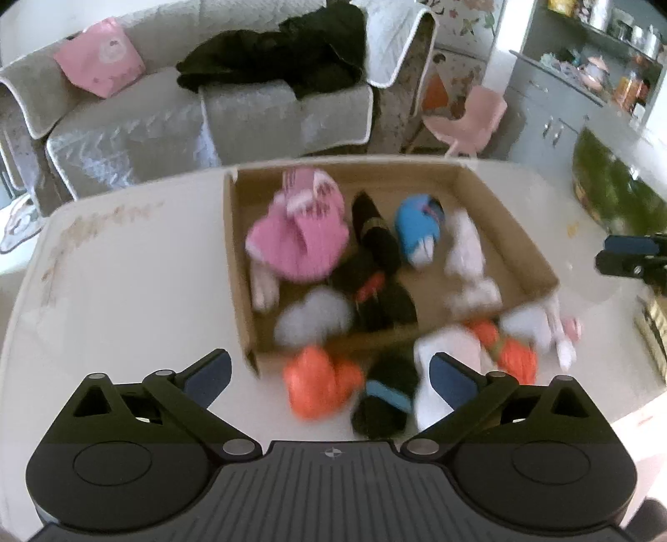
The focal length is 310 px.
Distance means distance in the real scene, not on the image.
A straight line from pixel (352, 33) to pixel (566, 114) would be 0.888 m long.
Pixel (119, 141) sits 0.755 m from the camera.
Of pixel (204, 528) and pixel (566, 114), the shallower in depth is pixel (204, 528).
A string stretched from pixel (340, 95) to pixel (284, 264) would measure 0.911 m.
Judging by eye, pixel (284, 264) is 0.248 m from the camera.
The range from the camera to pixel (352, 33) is 0.851 m.
